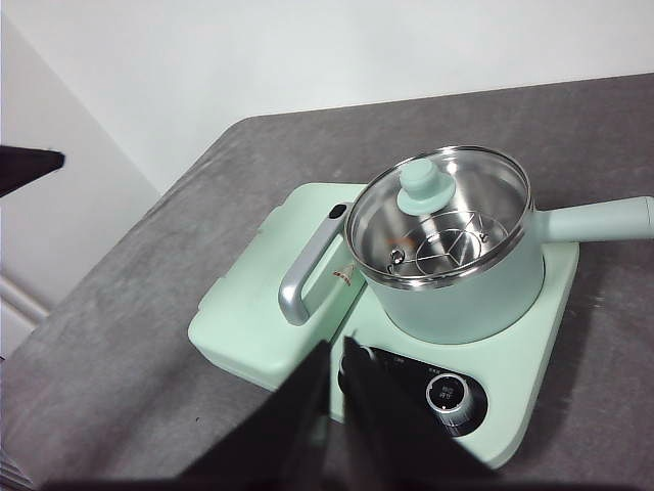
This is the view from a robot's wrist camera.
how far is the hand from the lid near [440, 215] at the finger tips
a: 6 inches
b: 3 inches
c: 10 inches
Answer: c
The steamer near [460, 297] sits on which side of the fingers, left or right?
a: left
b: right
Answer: b
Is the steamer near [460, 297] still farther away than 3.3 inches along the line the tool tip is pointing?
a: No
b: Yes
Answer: b
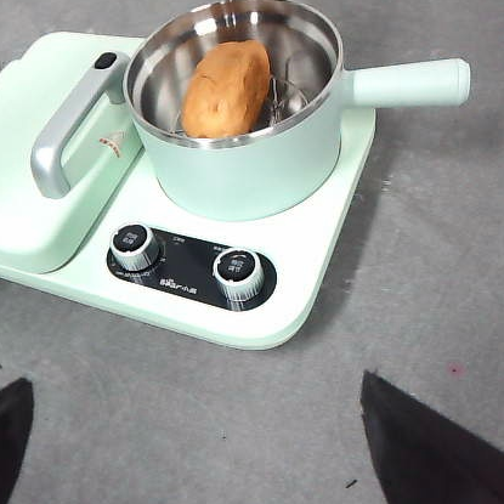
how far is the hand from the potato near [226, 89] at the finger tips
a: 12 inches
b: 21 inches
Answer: a
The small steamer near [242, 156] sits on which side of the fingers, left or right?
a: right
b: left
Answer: a
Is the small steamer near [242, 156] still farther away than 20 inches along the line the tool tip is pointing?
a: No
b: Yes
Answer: a
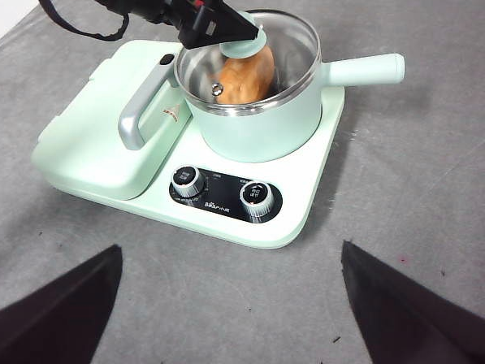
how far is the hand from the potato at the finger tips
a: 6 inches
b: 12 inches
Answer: b
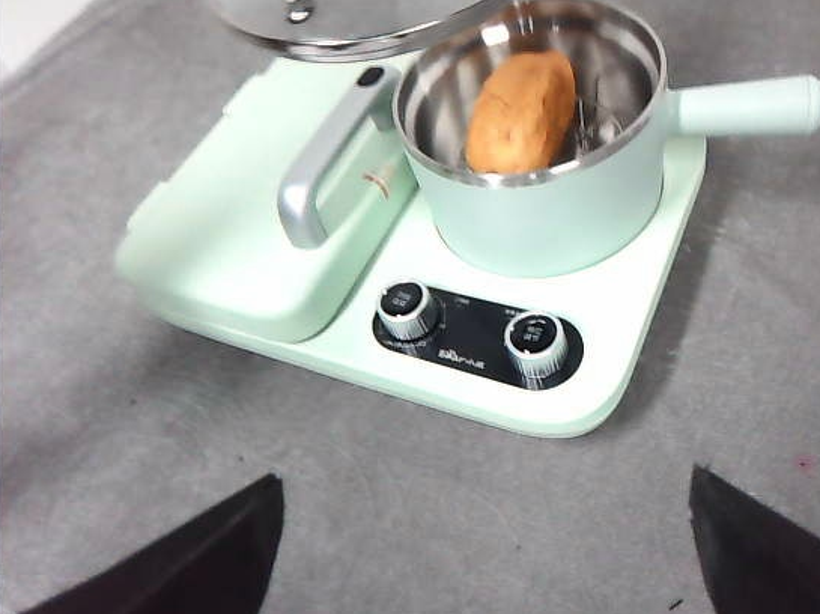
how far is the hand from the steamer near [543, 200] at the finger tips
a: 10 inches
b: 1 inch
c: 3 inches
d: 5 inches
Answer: a
